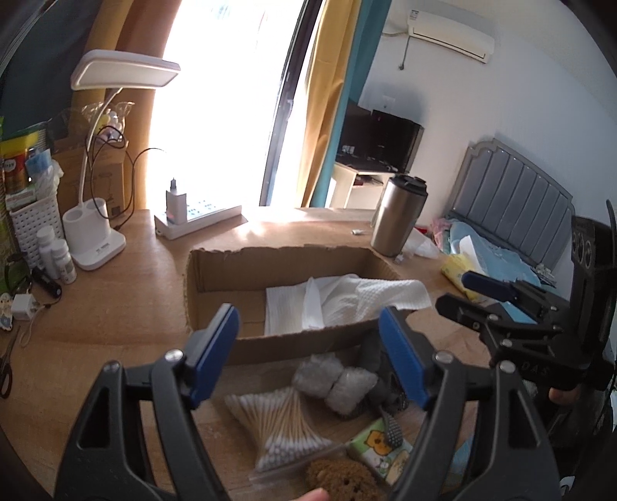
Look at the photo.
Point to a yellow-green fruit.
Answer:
No yellow-green fruit in this image.
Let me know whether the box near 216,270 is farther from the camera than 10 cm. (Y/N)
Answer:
Y.
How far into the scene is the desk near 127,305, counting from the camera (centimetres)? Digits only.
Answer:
23.3
